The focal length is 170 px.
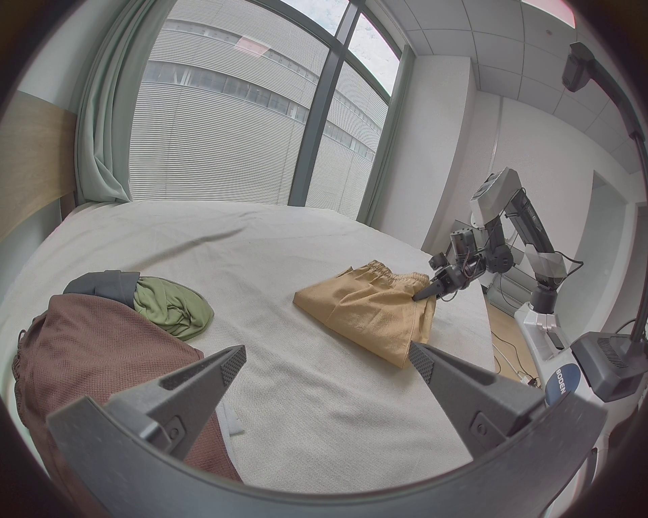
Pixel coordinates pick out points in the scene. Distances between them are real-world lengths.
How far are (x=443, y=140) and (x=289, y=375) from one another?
243.5 centimetres

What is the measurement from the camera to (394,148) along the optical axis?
1.85 meters

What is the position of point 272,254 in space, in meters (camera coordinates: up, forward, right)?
(0.015, 0.501, -0.150)

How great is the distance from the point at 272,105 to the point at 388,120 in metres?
1.42

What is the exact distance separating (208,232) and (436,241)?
2.75 meters

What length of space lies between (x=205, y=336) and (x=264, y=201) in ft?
4.31

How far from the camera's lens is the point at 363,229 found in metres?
1.21

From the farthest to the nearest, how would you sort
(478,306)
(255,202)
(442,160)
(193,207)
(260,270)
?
(442,160)
(255,202)
(193,207)
(478,306)
(260,270)

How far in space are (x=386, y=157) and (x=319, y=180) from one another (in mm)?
943

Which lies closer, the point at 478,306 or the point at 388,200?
the point at 478,306

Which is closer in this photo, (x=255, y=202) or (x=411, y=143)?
(x=255, y=202)

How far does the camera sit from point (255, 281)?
366 mm

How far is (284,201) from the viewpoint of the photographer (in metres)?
1.50

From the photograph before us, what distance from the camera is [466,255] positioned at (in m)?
0.32

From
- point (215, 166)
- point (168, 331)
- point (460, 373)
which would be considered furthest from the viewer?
point (215, 166)

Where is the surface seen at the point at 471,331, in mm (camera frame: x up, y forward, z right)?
(-205, 381, 419)

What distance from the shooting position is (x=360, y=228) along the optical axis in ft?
4.03

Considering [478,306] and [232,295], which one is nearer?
[232,295]

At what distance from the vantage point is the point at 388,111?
1.63m

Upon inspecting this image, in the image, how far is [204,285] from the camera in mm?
304

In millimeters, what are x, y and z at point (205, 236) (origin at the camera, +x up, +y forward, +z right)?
(69, 474, -364)

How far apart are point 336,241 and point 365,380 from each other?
0.62 metres

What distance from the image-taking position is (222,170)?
39.23 inches
